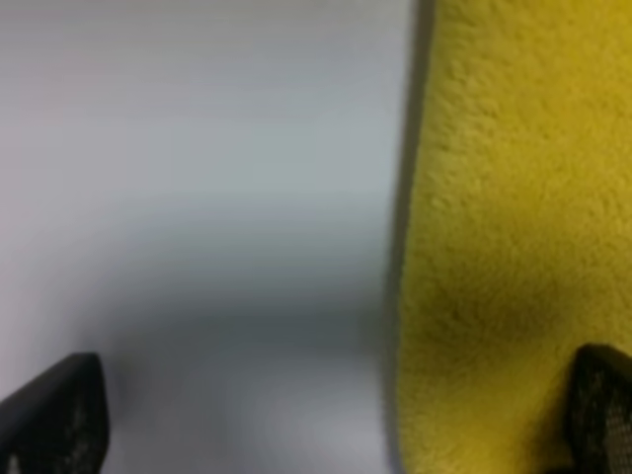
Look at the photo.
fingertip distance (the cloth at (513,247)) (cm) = 4.5
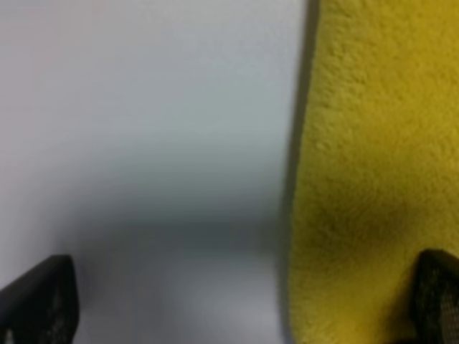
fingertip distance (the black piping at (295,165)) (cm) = 3.6
